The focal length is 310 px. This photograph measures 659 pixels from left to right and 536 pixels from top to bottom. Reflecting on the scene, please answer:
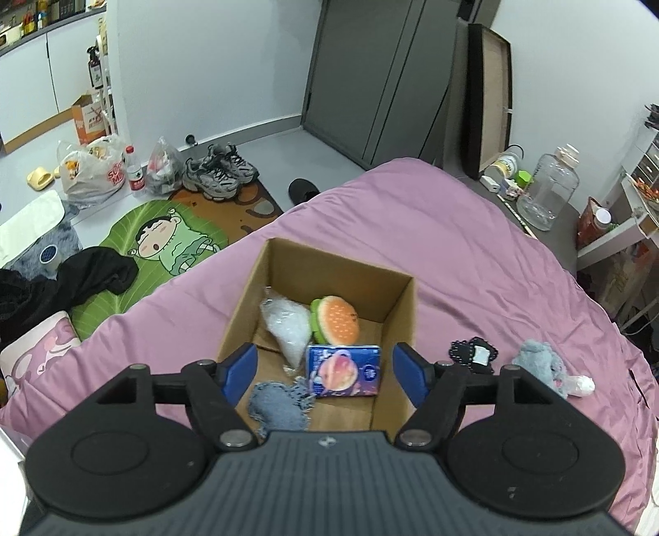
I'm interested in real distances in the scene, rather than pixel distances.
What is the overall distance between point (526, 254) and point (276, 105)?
1.335 meters

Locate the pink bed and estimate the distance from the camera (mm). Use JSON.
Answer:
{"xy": [474, 256], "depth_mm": 455}

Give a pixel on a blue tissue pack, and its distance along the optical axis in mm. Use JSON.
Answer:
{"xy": [344, 371], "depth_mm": 289}

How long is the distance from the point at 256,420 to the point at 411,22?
1297 mm

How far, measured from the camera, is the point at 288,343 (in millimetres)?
292

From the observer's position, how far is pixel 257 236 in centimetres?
41.9

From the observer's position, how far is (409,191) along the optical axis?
1.730ft

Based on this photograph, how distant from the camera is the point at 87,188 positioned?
89.3 cm

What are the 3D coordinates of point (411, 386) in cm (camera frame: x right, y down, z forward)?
(3.3, 4.4, 11.2)

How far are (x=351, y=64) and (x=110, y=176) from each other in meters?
1.136

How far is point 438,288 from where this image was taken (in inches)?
16.05

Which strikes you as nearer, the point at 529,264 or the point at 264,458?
the point at 264,458

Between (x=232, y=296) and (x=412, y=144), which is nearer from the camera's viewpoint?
(x=232, y=296)

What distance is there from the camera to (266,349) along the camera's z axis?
0.316m

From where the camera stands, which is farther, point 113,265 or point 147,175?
point 147,175

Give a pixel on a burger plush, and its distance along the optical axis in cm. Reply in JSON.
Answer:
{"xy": [338, 320], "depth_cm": 31.3}

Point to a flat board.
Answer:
(490, 99)

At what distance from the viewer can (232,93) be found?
1124 mm

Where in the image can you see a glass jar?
[548, 192]

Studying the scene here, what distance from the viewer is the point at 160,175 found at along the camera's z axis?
987 millimetres

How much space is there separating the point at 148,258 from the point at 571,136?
56.49 inches

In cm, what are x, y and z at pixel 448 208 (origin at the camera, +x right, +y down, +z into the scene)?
(22.2, -12.0, 52.1)

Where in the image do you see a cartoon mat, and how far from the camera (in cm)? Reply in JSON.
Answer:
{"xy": [165, 243], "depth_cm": 92.4}
